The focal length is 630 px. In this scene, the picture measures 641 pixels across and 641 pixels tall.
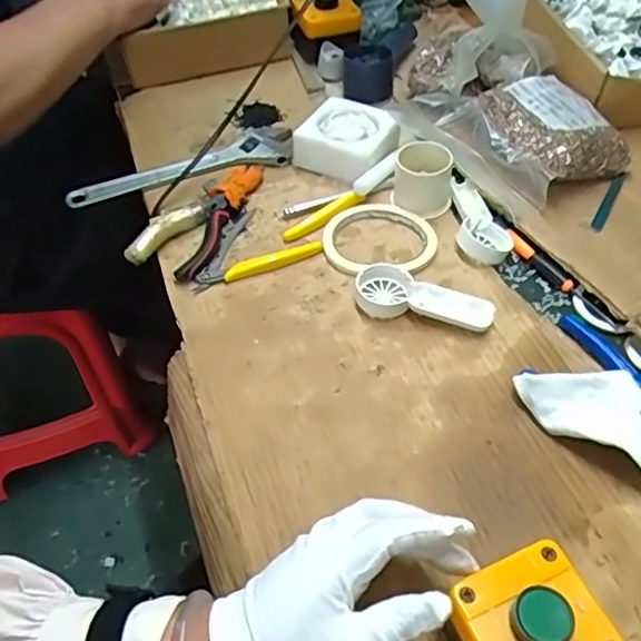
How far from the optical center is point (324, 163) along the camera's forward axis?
0.625 m

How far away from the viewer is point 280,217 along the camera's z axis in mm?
594

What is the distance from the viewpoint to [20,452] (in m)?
1.051

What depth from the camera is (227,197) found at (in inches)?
23.26

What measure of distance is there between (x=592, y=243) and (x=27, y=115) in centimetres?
54.3

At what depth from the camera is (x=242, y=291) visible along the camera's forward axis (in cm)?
53.8

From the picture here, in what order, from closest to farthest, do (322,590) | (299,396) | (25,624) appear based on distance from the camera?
(322,590), (25,624), (299,396)

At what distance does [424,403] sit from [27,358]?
1036 millimetres

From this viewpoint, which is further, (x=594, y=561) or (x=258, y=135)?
(x=258, y=135)

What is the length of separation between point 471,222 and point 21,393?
43.42 inches

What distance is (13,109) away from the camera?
0.596 m

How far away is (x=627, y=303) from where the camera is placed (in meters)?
0.502

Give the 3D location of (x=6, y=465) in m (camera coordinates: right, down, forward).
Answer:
(-0.526, 0.243, 1.054)

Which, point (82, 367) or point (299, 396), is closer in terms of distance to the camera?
point (299, 396)

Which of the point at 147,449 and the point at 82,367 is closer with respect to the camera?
the point at 82,367

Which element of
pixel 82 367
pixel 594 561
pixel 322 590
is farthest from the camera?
pixel 82 367

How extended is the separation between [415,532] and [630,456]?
0.176m

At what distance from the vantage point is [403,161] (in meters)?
0.580

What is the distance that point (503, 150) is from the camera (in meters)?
0.593

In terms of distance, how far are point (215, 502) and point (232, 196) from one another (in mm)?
295

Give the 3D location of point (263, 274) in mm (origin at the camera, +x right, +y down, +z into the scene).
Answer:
(-50, -40, 547)

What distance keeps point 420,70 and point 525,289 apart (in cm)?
26.2

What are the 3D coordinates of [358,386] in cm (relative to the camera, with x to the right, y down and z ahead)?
(2.9, 5.0, 48.0)
